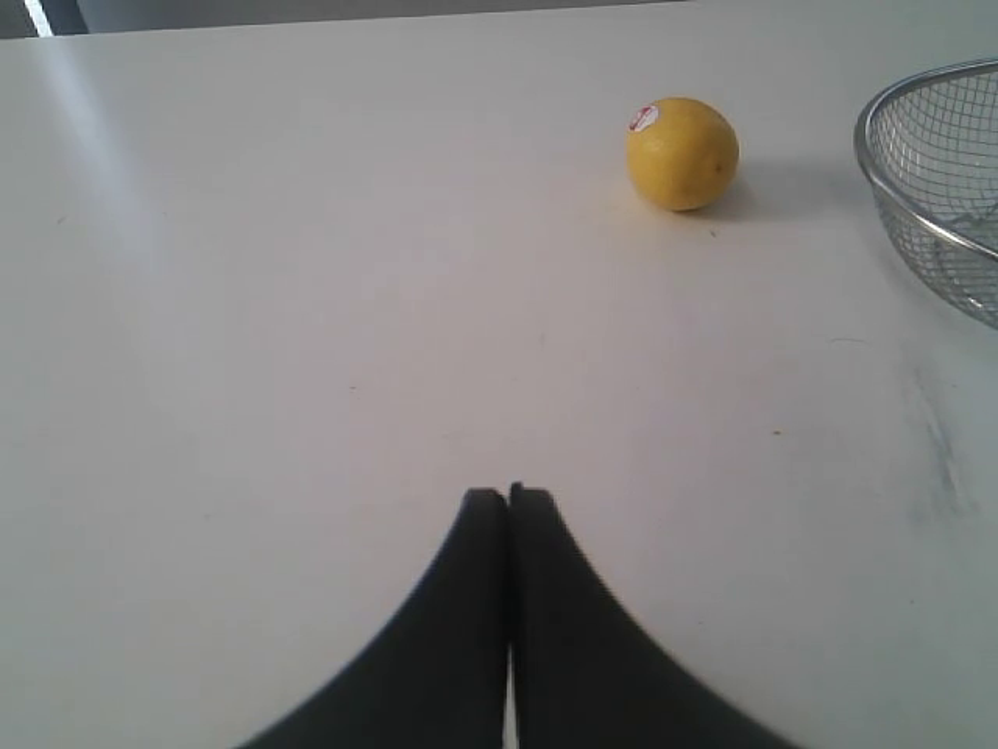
Query: how wide would u say the lemon is
(in millimeters) Just the number.
Result: 56
Query: How far apart, point to point, are the lemon near [682, 153] and the red-and-white sticker near [643, 117] in millimeters? Just the number.
Result: 33
Query: How much distance separates the camera from the red-and-white sticker in millimeters? Just the number.
Result: 399
